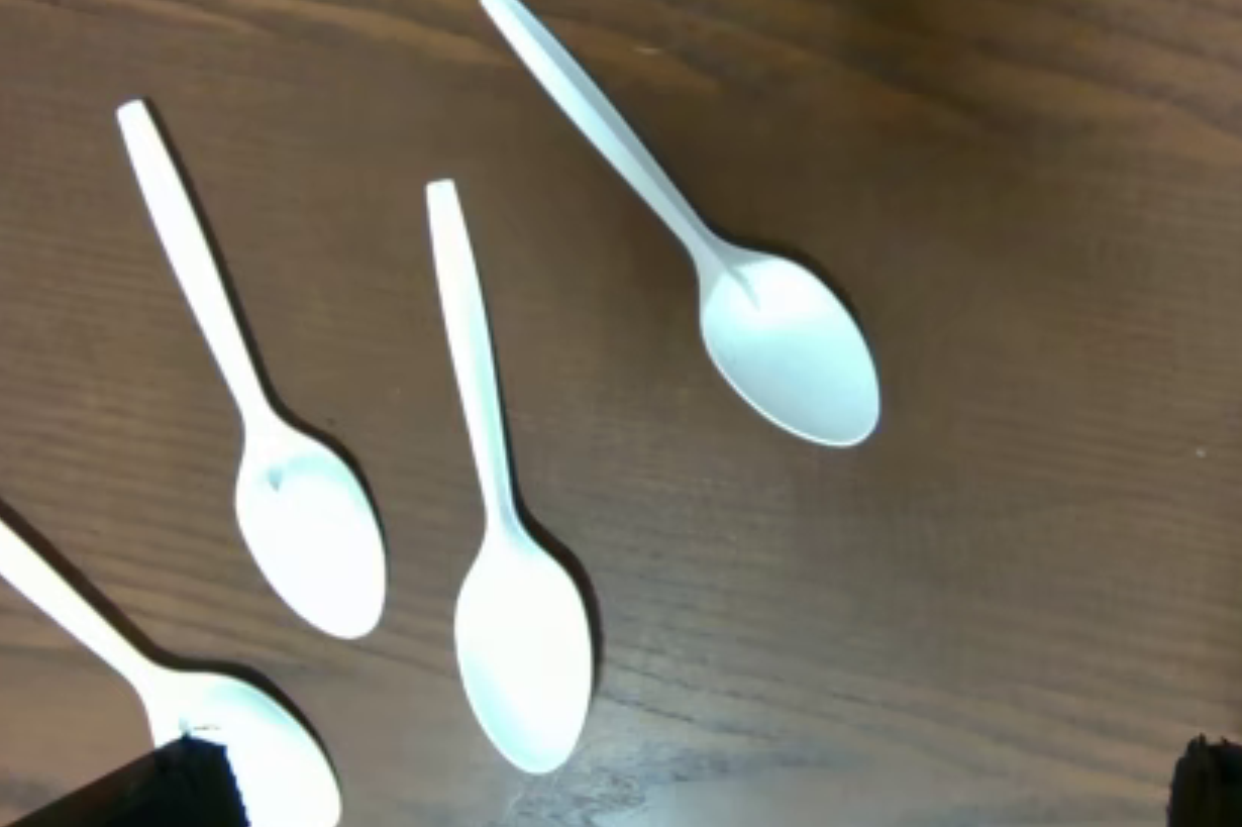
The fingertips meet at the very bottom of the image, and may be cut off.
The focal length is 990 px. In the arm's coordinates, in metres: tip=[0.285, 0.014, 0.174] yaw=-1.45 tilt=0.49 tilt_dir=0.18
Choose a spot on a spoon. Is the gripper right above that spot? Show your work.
Spoon: pixel (780, 325)
Going straight down, the gripper lands at: (710, 590)
Gap right in the picture ≈ 0.018 m
Gap up in the picture ≈ 0.073 m
Picture right, in the arm's axes = (cos(yaw), sin(yaw)) = (cos(-1.45), sin(-1.45)) = (0.121, -0.993)
Picture up, in the arm's axes = (-sin(yaw), cos(yaw)) = (0.993, 0.121)
Move = gap right × picture right + gap up × picture up = 0.018 × (0.121, -0.993) + 0.073 × (0.993, 0.121) = (0.075, -0.009) m
New position = tip + move = (0.285, 0.014) + (0.075, -0.009) = (0.360, 0.005) m
Length of the move = √(0.075² + (-0.009)²) = 0.076 m
Lined up (within 0.02 m)? 0.076 ≥ 0.02, so no
